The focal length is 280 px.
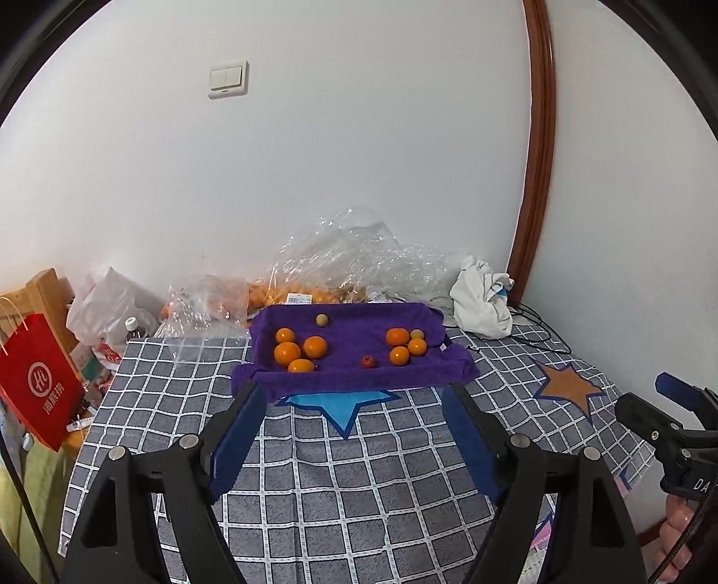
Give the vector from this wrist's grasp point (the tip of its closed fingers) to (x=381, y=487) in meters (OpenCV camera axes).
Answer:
(0.029, 0.159, 0.131)

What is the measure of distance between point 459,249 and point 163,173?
0.784m

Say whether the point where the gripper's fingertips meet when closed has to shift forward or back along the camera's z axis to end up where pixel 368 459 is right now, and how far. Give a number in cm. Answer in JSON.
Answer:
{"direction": "forward", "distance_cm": 16.3}

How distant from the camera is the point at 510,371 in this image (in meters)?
0.439

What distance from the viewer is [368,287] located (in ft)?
2.040

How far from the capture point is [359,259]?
644 mm

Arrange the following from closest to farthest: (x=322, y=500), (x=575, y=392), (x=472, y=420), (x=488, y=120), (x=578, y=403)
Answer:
(x=472, y=420), (x=322, y=500), (x=578, y=403), (x=575, y=392), (x=488, y=120)

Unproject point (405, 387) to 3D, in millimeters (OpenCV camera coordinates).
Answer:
(77, 117, 410)

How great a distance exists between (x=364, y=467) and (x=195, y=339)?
372mm

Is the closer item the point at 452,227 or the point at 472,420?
the point at 472,420

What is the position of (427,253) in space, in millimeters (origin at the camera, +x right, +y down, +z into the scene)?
(184, -150, 682)

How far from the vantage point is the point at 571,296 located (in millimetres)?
560

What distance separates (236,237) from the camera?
1.923ft

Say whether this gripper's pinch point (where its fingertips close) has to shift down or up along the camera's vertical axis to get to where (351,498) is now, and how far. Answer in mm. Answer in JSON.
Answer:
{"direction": "down", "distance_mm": 164}

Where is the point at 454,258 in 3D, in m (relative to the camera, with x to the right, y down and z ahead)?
(0.269, -0.144, 0.711)

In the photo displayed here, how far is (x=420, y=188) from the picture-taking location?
1.997 ft

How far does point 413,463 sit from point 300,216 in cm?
53.6

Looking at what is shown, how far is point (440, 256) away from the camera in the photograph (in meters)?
0.697

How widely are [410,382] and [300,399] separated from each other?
0.166 meters

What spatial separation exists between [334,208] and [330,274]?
0.504 ft

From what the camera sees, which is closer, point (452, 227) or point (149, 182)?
point (149, 182)

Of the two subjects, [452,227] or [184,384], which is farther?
[452,227]

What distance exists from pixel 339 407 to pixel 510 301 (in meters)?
0.678

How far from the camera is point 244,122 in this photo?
45.5cm

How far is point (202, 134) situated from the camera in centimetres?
44.4

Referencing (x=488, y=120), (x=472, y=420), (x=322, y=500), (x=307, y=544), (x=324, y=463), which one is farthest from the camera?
(x=488, y=120)

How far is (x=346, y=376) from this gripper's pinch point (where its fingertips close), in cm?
25.8
